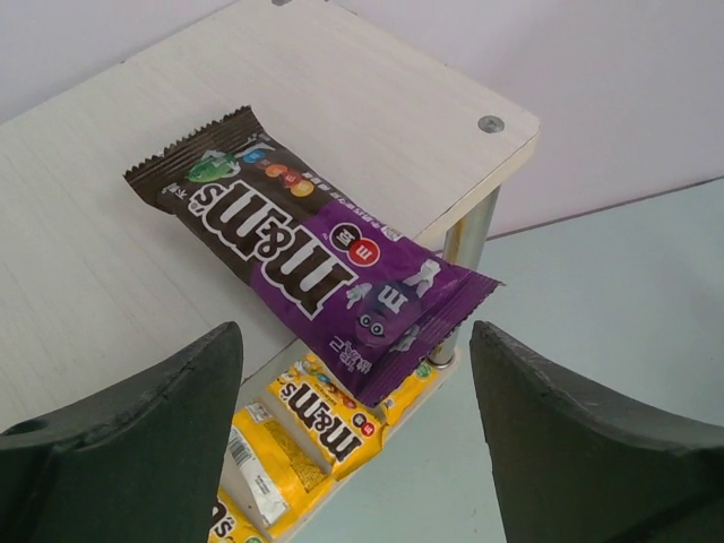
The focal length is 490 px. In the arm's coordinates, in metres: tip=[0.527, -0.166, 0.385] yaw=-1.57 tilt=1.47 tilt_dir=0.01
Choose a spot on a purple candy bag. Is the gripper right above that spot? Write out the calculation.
Purple candy bag: at (356, 287)
Spot straight below the gripper: (358, 347)
Error right in the image ≈ 0.000 m
Error up in the image ≈ 0.021 m
Image right, in the arm's axes = (cos(yaw), sin(yaw)) = (cos(-1.57), sin(-1.57)) = (0.001, -1.000)
Image up, in the arm's axes = (-sin(yaw), cos(yaw)) = (1.000, 0.001)
Move = error right · image right + error up · image up = 0.000 · (0.001, -1.000) + 0.021 · (1.000, 0.001) = (0.021, 0.000) m
Target = tip + move = (0.527, -0.166) + (0.021, 0.000) = (0.548, -0.166) m
Length of the move = √(0.021² + 0.000²) = 0.021 m
Lined up (within 0.02 m)? 0.021 ≥ 0.02, so no
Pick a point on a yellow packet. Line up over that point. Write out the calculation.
Yellow packet: at (339, 424)
Spot straight below the gripper: (358, 347)
Error right in the image ≈ -0.031 m
Error up in the image ≈ 0.056 m (measured parallel to the ground, though from here the point appears below the landing spot)
Image right, in the arm's axes = (cos(yaw), sin(yaw)) = (cos(-1.57), sin(-1.57)) = (0.001, -1.000)
Image up, in the arm's axes = (-sin(yaw), cos(yaw)) = (1.000, 0.001)
Move = error right · image right + error up · image up = -0.031 · (0.001, -1.000) + 0.056 · (1.000, 0.001) = (0.056, 0.031) m
Target = tip + move = (0.527, -0.166) + (0.056, 0.031) = (0.583, -0.135) m
Length of the move = √(0.056² + 0.031²) = 0.064 m
Already lined up (within 0.02 m)? 0.064 ≥ 0.02, so no
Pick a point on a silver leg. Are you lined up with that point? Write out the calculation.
Silver leg: at (466, 236)
Spot straight below the gripper: (358, 347)
Error right in the image ≈ 0.060 m
Error up in the image ≈ 0.111 m
Image right, in the arm's axes = (cos(yaw), sin(yaw)) = (cos(-1.57), sin(-1.57)) = (0.001, -1.000)
Image up, in the arm's axes = (-sin(yaw), cos(yaw)) = (1.000, 0.001)
Move = error right · image right + error up · image up = 0.060 · (0.001, -1.000) + 0.111 · (1.000, 0.001) = (0.111, -0.060) m
Target = tip + move = (0.527, -0.166) + (0.111, -0.060) = (0.638, -0.226) m
Length of the move = √(0.111² + (-0.060)²) = 0.126 m
Lined up (within 0.02 m)? 0.126 ≥ 0.02, so no
